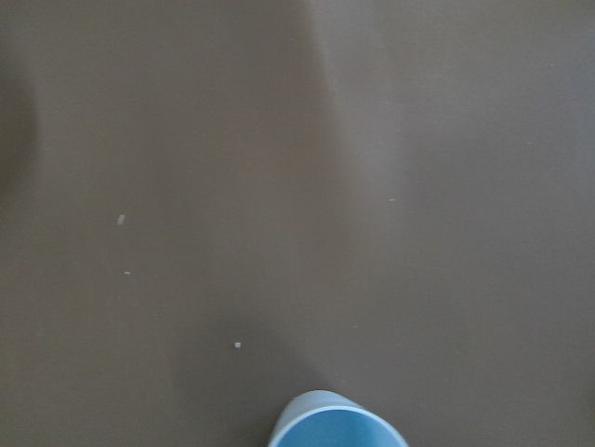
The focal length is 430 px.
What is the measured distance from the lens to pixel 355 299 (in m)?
0.293

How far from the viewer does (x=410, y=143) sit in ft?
1.008

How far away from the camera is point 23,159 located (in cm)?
29.7

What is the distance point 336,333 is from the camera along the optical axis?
28.9cm

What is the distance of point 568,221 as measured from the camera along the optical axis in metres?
0.304

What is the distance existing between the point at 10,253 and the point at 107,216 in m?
0.068

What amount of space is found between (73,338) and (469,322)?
26.3 cm

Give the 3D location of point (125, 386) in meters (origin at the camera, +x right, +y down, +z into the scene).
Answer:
(-0.112, 0.104, 0.280)

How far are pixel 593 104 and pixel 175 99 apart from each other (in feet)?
0.998

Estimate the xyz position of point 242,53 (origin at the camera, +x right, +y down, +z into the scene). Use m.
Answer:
(-0.040, -0.125, 0.313)

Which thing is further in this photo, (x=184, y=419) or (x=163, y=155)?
(x=163, y=155)

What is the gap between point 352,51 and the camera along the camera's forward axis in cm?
31.6

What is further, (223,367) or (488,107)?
(488,107)

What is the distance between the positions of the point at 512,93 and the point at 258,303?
23.6 cm

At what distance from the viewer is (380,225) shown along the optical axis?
0.300m

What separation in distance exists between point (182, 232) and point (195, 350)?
0.079 metres

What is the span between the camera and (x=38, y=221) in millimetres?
292

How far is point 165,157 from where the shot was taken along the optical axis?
0.301m

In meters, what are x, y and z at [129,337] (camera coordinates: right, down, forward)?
(-0.111, 0.073, 0.285)

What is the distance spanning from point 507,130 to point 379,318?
163 millimetres
